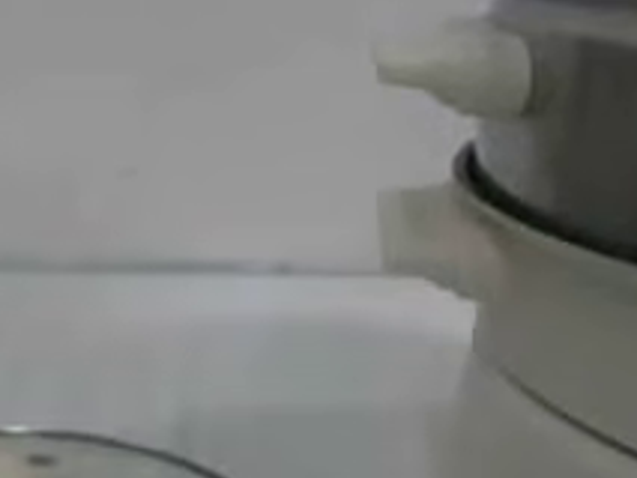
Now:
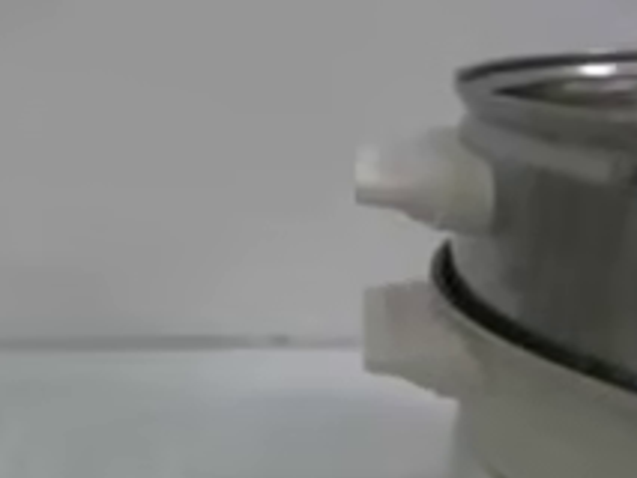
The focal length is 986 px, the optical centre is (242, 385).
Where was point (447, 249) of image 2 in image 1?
[471, 151]
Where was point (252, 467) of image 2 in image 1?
[254, 390]
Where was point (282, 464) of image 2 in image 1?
[285, 387]
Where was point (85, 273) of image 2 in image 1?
[83, 193]
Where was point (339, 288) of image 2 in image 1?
[346, 214]
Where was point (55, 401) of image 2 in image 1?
[50, 322]
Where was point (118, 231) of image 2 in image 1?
[118, 149]
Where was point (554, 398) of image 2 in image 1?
[589, 293]
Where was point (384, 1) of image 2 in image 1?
out of view
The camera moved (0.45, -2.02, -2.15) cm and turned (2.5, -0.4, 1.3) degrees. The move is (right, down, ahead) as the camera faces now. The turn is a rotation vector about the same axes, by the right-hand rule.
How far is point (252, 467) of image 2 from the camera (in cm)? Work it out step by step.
Match in image 1: (254, 390)
Lens distortion: small
With the camera's turn undone = (254, 390) rotated by (-2.5, 0.4, -1.3) degrees = (262, 433)
Disparity in y = 433 - 467 = -34 px
Pixels from centre = 433 - 385 = 48 px
Depth = (focal length * move down - pixels from centre * move ahead) / disparity = (986 * (-2.02) - 48 * (-2.15)) / (-34) = (-1991.72 - (-103.2)) / (-34) = -1888.52 / (-34) = 55.5 cm
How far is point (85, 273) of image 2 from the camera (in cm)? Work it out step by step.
Match in image 1: (83, 193)
Lens distortion: small
With the camera's turn undone = (83, 193) rotated by (-2.5, 0.4, -1.3) degrees = (87, 241)
Disparity in y = 241 - 273 = -32 px
Pixels from centre = 241 - 385 = -144 px
Depth = (focal length * move down - pixels from centre * move ahead) / disparity = (986 * (-2.02) - (-144) * (-2.15)) / (-32) = (-1991.72 - 309.6) / (-32) = -2301.32 / (-32) = 71.9 cm
